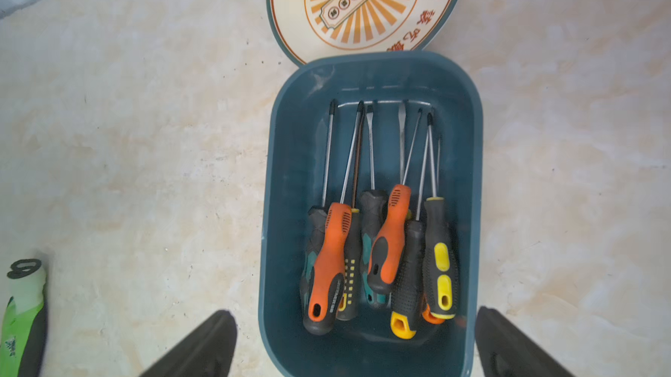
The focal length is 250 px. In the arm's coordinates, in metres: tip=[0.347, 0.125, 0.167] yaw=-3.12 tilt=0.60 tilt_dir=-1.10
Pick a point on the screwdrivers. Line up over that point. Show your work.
Screwdrivers: at (391, 238)
Where the gripper would land: (398, 244)
Offset right in the image ≈ -0.006 m
Offset up in the image ≈ 0.005 m
Image right, in the arm's axes = (cos(yaw), sin(yaw)) = (cos(-3.12), sin(-3.12)) = (-1.000, -0.022)
Image up, in the arm's axes = (-sin(yaw), cos(yaw)) = (0.022, -1.000)
Move = offset right * image right + offset up * image up = -0.006 * (-1.000, -0.022) + 0.005 * (0.022, -1.000) = (0.006, -0.005) m
Goal = tip + move = (0.347, 0.125) + (0.006, -0.005) = (0.353, 0.120) m
Distance to move = sqrt(0.006^2 + (-0.005)^2) = 0.008 m
Lined up to begin with (within 0.02 m)? 0.008 < 0.02, so yes
